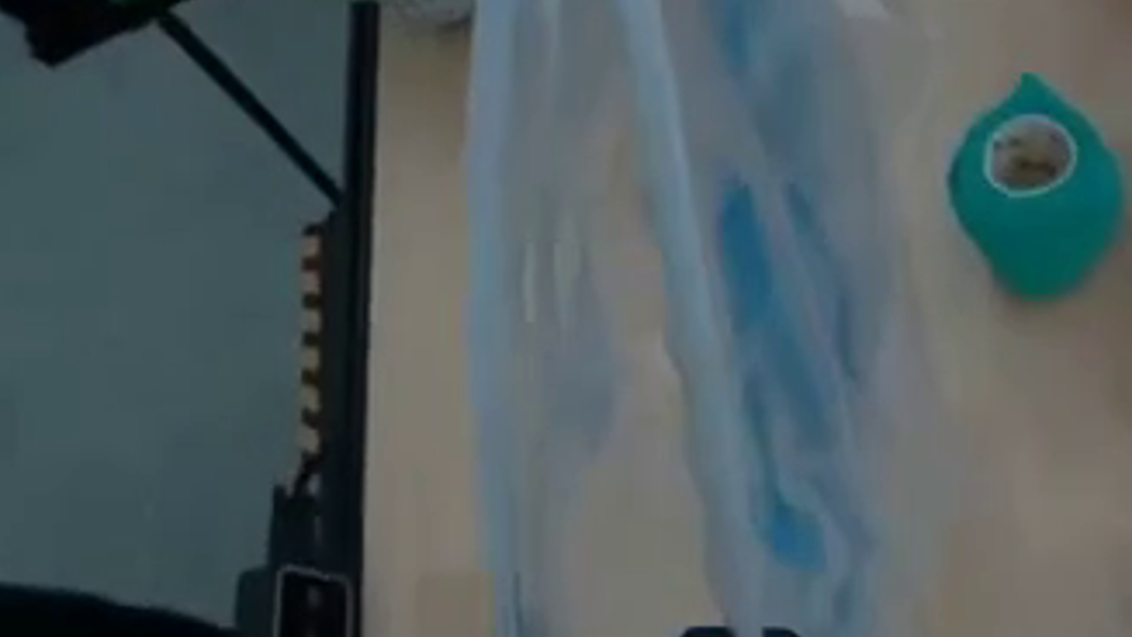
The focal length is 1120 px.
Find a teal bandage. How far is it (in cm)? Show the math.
Position in the image: (1040, 192)
Edges: (971, 128), (1101, 258)
Span in pixels = sqrt((1101 - 971)^2 + (258 - 128)^2) = 184 px
Actual span: about 6.5 cm
Distance = focal length * actual span / span in pixels = 1120 * 6.5 / 184 = 39.6 cm
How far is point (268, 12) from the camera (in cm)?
181.4
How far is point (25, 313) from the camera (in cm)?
204.7
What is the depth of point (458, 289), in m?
0.549
